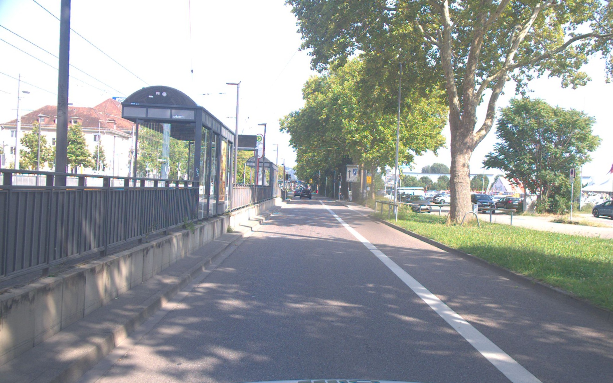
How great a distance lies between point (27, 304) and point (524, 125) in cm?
4176

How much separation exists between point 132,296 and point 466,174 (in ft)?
59.3

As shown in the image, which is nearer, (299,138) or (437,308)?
(437,308)

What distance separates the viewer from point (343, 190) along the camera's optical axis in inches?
2938

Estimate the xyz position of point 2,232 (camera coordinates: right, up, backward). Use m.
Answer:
(-2.44, -0.33, -4.06)

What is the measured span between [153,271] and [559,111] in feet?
134

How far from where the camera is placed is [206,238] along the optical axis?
12.0m

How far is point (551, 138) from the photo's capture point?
136 ft

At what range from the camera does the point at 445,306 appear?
665 cm

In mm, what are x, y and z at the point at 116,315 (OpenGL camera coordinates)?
(-2072, -1284, -5478)

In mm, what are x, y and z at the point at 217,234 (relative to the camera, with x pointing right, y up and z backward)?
(-2509, -1172, -13828)

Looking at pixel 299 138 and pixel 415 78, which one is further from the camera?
pixel 299 138

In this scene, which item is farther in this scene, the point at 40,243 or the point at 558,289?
the point at 558,289

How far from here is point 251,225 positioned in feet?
59.1

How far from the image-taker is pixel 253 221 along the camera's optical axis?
66.5 feet

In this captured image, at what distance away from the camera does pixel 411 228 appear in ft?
59.6

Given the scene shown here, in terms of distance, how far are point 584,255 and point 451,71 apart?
1386 cm

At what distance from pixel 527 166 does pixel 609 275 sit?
37501mm

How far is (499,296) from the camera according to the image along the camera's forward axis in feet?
24.1

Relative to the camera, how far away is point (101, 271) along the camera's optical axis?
568 centimetres

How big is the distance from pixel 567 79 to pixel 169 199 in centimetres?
2473

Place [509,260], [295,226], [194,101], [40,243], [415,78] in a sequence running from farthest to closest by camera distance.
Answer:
[415,78], [295,226], [194,101], [509,260], [40,243]

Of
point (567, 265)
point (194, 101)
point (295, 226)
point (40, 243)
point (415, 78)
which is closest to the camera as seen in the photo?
point (40, 243)
